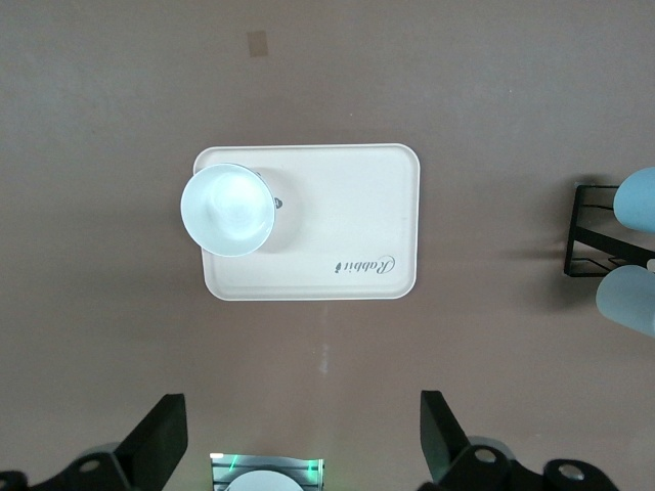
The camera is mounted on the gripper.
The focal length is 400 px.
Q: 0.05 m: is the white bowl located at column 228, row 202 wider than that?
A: yes
